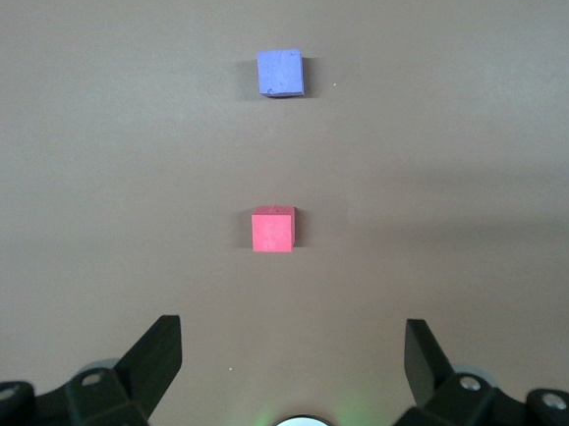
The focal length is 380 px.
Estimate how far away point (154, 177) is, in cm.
62.7
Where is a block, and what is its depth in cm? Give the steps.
Location: (280, 67)
Edges: (279, 50), (282, 97)
Size in the image = √((282 − 279)² + (97 − 50)²) = 47 px
Physical size ≈ 6.4 cm
Depth = focal length × physical size ÷ size in the image = 380 × 6.4 ÷ 47 = 51.7 cm
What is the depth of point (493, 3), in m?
0.572
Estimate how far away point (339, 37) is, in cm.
58.4
